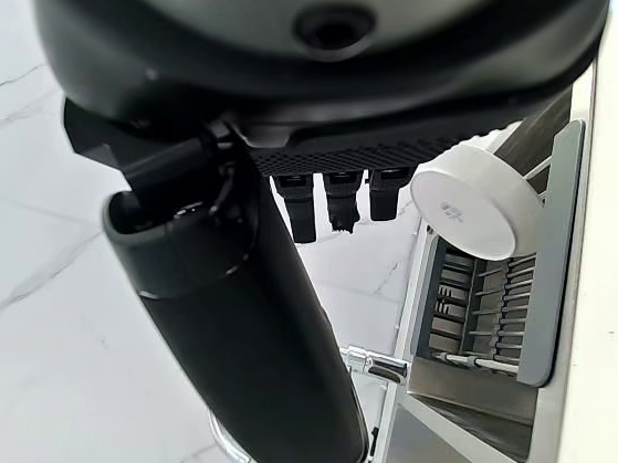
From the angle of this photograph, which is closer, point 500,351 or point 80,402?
point 500,351

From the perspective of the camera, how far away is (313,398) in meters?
0.069

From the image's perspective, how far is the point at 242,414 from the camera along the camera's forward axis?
0.226ft

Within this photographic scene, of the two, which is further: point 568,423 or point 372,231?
point 372,231

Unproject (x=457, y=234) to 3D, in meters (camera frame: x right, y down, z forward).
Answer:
(0.171, 0.004, 0.394)

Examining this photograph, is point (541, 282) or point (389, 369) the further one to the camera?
point (389, 369)

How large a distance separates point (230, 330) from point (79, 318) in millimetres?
715

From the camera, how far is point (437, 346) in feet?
1.572

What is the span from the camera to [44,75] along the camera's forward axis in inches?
32.20

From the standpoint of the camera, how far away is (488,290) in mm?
449

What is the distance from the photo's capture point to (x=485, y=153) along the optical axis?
0.302 m

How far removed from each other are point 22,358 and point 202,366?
29.67 inches

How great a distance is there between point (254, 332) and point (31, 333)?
762 mm

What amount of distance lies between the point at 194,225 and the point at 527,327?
0.241m

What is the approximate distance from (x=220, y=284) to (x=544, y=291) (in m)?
0.229

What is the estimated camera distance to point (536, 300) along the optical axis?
0.221 meters

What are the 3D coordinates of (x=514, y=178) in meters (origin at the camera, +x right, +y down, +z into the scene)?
(0.171, -0.044, 0.289)

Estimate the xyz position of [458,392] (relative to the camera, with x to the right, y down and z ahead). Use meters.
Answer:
(0.203, 0.220, 0.452)

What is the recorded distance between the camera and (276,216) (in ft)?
0.217

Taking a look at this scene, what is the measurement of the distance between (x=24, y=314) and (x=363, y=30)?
2.658 ft

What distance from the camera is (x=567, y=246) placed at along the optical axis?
20.7 centimetres

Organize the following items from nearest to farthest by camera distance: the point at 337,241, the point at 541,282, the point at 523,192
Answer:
the point at 541,282, the point at 523,192, the point at 337,241

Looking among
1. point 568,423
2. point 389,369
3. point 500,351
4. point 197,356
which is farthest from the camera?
point 389,369
